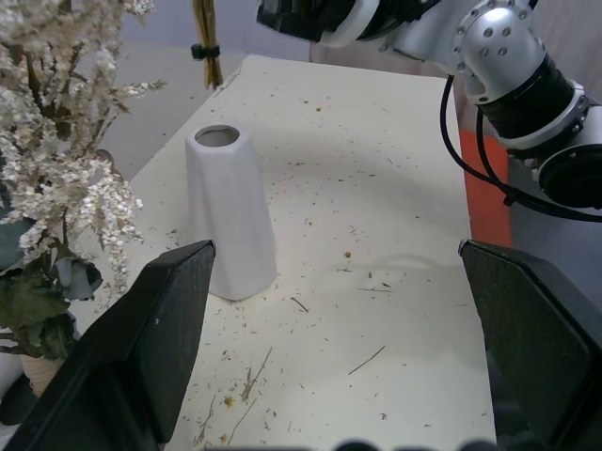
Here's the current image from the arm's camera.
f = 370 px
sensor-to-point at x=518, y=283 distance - 7.6 centimetres
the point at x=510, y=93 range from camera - 25.7 centimetres
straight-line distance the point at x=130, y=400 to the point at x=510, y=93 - 29.1 centimetres
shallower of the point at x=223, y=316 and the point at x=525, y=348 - The point at x=525, y=348
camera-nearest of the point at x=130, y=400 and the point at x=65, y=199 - The point at x=130, y=400
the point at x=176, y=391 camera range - 7.3 centimetres
